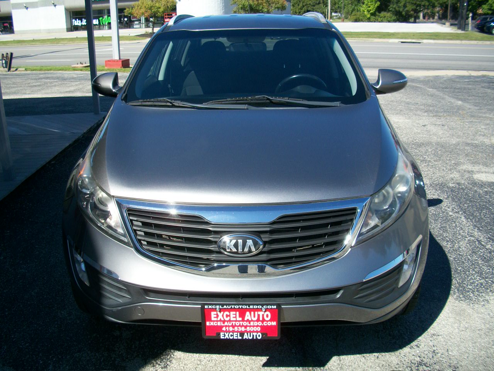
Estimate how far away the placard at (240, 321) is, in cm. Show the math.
Opposite edges: (201, 321), (280, 321)
Physical size ~ 31.3 cm
Apparent size = 280 - 201 = 79 px
Focal length ~ 500 px
Distance from the camera = focal length * physical size / apparent size = 500 * 31.3 / 79 = 198.1 cm
